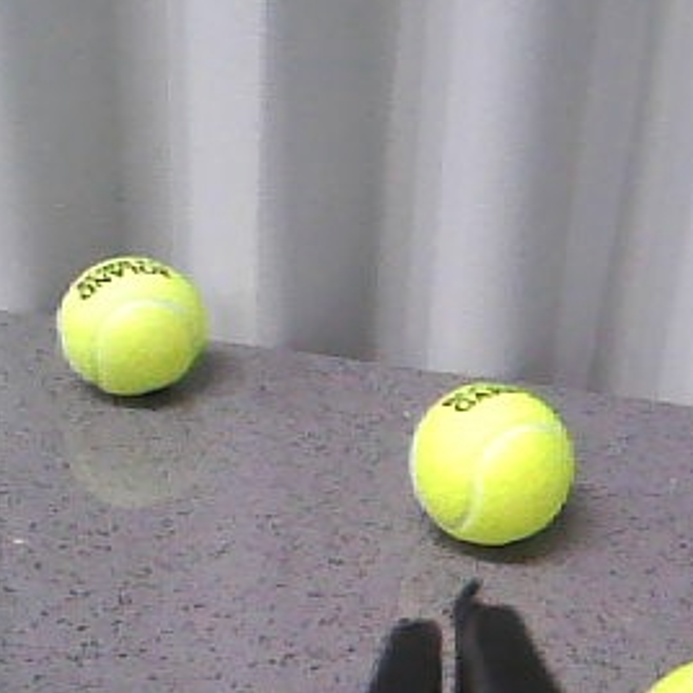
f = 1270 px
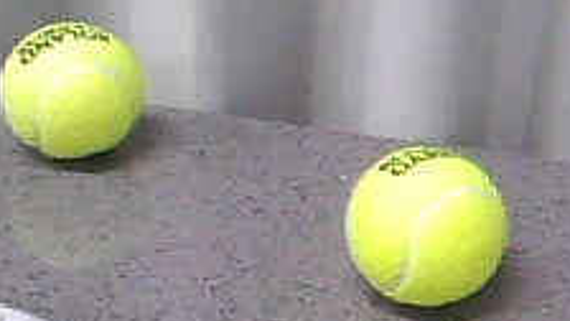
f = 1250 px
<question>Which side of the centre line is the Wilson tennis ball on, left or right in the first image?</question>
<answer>Left</answer>
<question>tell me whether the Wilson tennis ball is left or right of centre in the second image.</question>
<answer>Left</answer>
